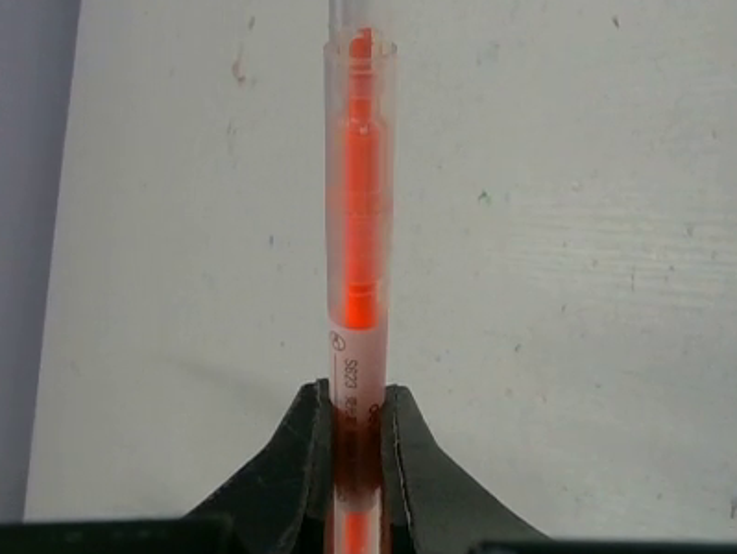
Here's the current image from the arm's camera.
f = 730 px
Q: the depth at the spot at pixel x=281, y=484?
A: 9.3 centimeters
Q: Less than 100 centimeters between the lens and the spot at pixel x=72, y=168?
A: Yes
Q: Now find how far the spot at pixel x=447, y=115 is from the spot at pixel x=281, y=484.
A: 28.0 centimeters
